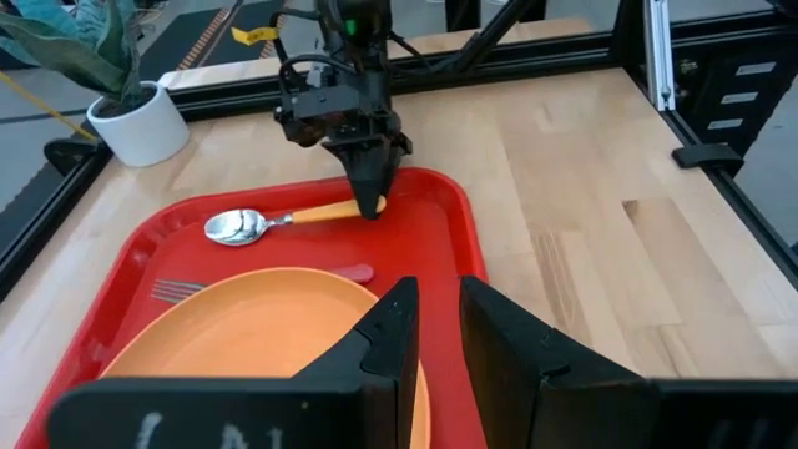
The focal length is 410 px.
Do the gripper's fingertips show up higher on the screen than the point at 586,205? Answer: No.
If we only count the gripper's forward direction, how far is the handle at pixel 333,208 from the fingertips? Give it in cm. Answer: ~30.2cm.
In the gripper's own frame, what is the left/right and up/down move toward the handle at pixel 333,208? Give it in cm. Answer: 8.2cm to the left, 6.8cm down.
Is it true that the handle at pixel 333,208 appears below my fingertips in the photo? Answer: No.
